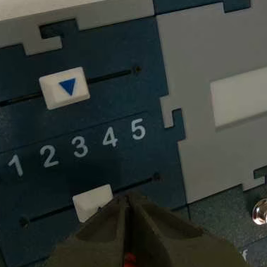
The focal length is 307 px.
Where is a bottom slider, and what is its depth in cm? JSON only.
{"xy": [93, 202], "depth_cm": 15.0}
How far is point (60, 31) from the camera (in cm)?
13.1
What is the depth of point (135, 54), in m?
0.142
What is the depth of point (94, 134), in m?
0.145
